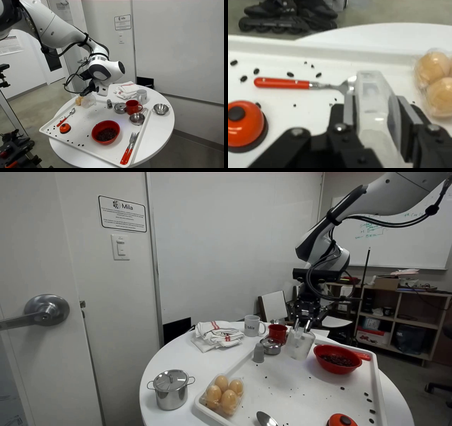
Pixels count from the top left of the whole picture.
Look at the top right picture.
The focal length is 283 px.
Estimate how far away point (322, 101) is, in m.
0.422
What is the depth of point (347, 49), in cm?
46.6
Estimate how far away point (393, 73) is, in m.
0.461
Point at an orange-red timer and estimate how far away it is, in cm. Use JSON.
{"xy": [238, 125], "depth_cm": 35.1}
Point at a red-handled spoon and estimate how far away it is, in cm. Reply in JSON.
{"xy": [282, 83], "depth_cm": 43.2}
